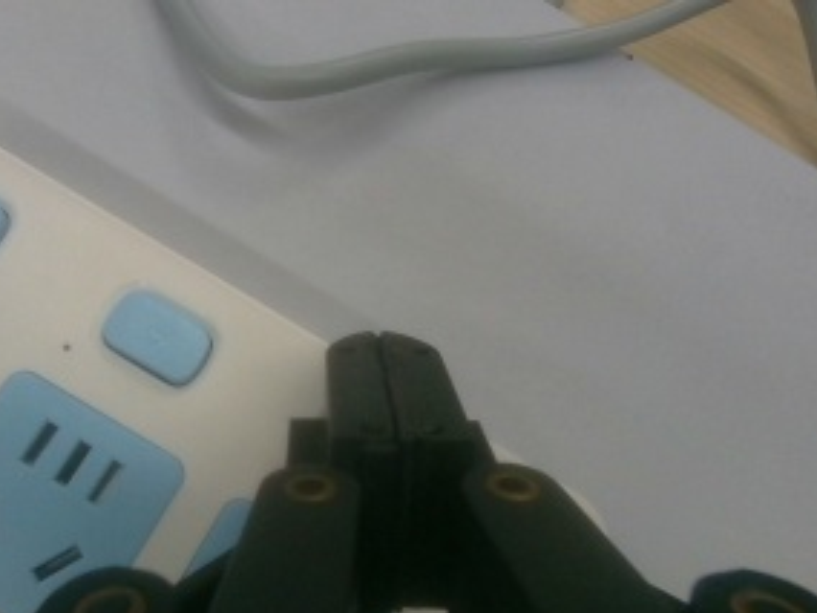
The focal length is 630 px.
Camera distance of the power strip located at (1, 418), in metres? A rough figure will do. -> 0.10 m
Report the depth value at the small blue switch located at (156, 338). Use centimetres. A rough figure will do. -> 11 cm
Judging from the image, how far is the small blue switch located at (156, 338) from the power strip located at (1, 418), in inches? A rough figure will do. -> 1 in
